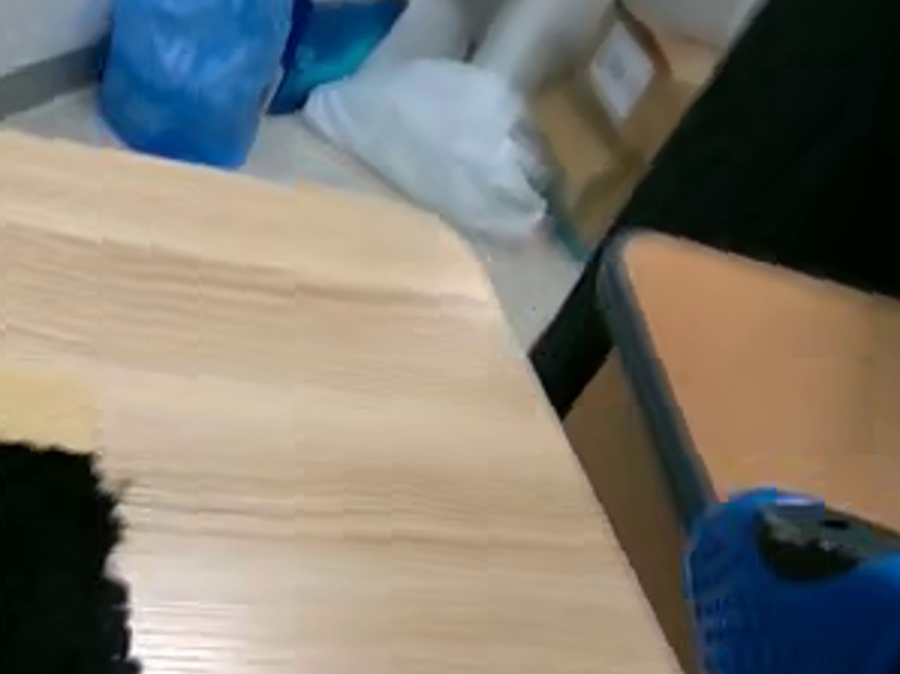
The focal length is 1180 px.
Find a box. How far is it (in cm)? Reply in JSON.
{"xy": [612, 109], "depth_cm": 192.6}
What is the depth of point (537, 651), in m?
0.445
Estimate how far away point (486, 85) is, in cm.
206.1
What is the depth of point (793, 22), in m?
0.841
